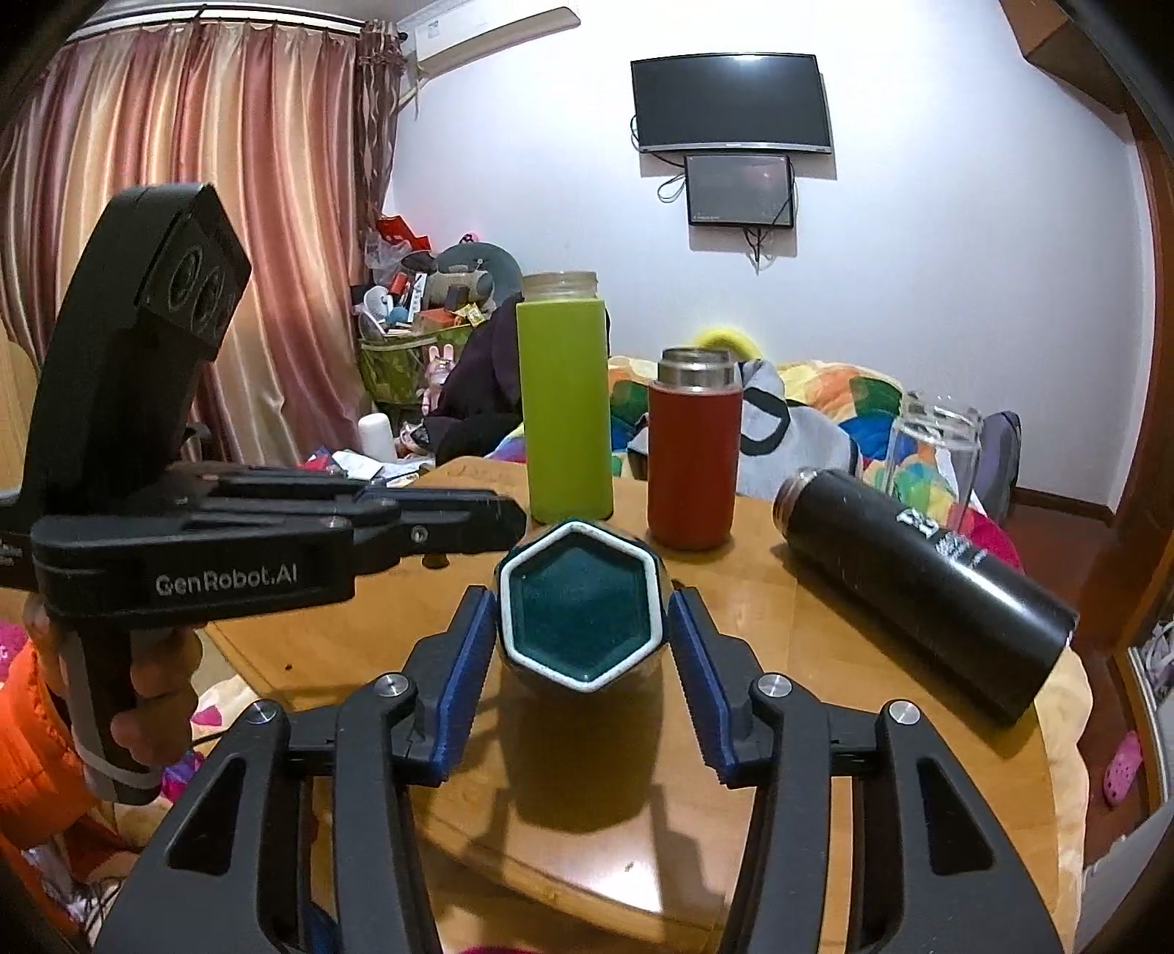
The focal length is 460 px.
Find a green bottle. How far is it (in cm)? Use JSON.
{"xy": [560, 316], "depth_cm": 27.8}
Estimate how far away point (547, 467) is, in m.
0.32
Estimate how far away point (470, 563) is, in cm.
29.9
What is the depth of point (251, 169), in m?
1.16
